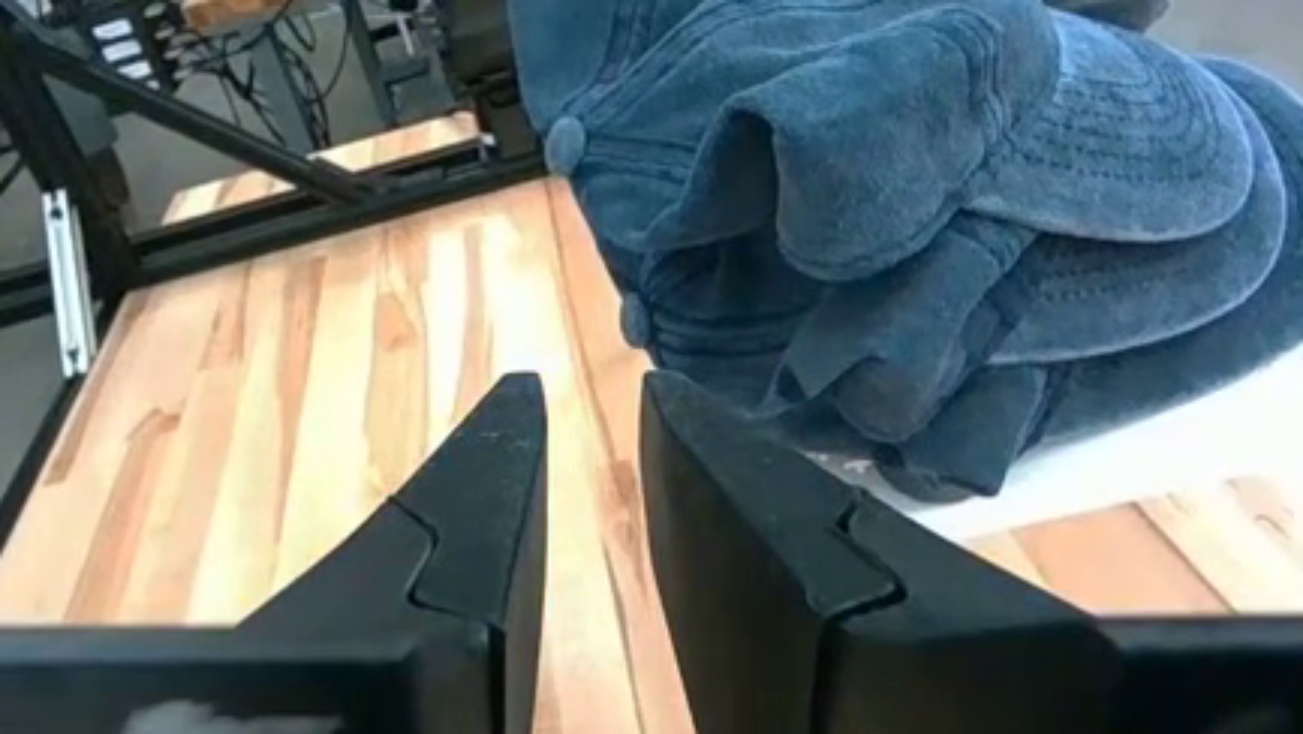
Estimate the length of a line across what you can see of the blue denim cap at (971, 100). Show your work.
Real span: about 20.5 cm
Edge pixels: (525, 100), (1226, 100)
Apparent span = 1226 - 525 = 701 px
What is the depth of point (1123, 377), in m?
0.264
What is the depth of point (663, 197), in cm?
24.8
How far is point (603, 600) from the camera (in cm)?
45.2
